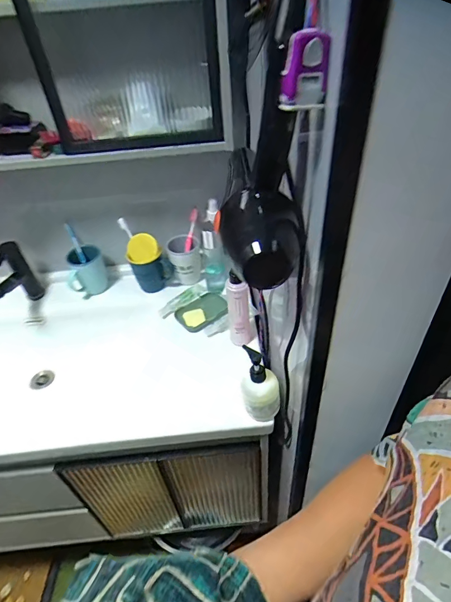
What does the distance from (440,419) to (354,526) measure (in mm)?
196

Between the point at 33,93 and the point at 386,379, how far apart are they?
839 mm

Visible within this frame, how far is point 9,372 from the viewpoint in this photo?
38.19 inches

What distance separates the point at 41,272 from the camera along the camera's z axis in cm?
105.5

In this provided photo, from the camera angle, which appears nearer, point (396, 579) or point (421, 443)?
point (396, 579)

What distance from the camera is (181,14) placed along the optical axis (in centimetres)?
60.2

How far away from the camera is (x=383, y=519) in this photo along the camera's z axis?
0.889 feet

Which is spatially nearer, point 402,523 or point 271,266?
point 402,523

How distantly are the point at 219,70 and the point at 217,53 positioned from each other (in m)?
0.024

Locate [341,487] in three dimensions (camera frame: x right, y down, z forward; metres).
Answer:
(0.126, 0.203, 0.404)

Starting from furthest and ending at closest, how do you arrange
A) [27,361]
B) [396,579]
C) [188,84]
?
[27,361], [188,84], [396,579]

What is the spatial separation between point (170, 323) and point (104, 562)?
0.606 metres

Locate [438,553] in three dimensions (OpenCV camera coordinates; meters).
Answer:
(0.119, 0.140, 0.208)

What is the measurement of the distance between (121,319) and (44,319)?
201 mm

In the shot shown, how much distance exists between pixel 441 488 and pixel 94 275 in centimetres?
88.9

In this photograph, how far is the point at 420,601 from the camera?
0.203 m

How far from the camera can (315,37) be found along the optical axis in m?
0.258

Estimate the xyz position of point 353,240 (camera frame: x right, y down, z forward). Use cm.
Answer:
(15.1, -7.1, 44.1)

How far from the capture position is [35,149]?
2.359 ft

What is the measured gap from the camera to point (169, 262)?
37.26 inches

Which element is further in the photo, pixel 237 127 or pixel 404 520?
pixel 237 127

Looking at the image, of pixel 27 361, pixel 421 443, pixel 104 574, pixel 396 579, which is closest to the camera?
pixel 396 579

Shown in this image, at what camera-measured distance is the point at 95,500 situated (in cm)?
87.7
